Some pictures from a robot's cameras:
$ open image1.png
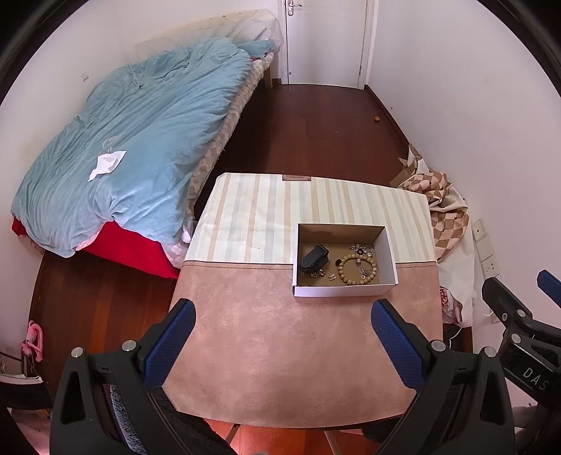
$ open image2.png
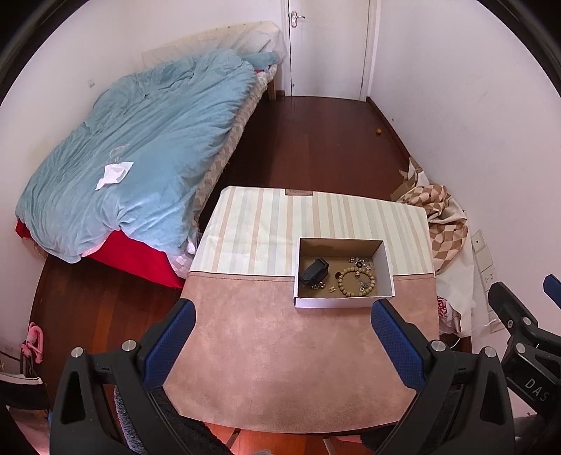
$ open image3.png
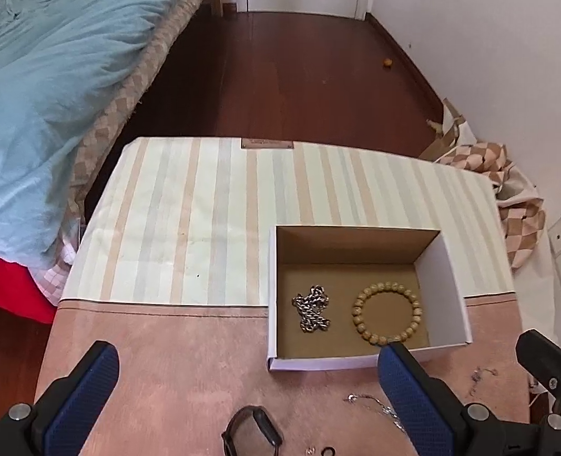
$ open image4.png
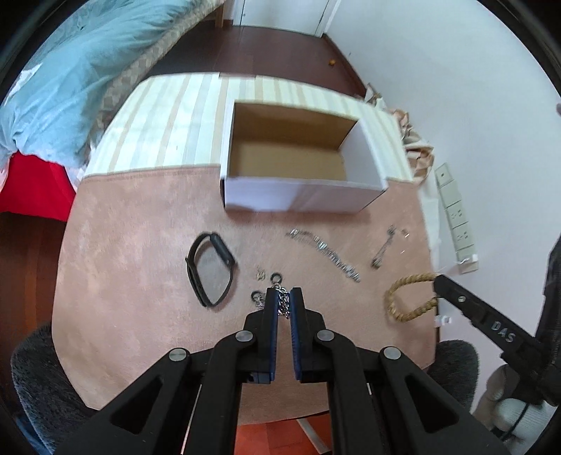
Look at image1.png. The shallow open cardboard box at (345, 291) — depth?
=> The image puts the shallow open cardboard box at (345, 291) at a depth of 35.3cm.
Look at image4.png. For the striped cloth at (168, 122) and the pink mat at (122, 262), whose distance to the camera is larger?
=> Ranking the striped cloth at (168, 122) and the pink mat at (122, 262) by depth, the farther comes out as the striped cloth.
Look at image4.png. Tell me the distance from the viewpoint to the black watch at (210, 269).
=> The distance from the camera to the black watch at (210, 269) is 22.5cm.
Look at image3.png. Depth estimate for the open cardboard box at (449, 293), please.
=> Relative to the camera, the open cardboard box at (449, 293) sits at a depth of 28.3cm.
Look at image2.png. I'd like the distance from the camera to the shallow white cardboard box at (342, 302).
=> Measured from the camera, the shallow white cardboard box at (342, 302) is 37.0cm away.
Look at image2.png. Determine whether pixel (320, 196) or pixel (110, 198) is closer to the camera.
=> Of pixel (320, 196) and pixel (110, 198), nearest the camera position is pixel (110, 198).
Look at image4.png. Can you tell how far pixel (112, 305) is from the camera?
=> The depth at pixel (112, 305) is 18.2cm.
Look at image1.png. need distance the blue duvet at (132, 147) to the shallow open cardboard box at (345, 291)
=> Measured in 3D, the distance from the blue duvet at (132, 147) to the shallow open cardboard box at (345, 291) is 59.2cm.
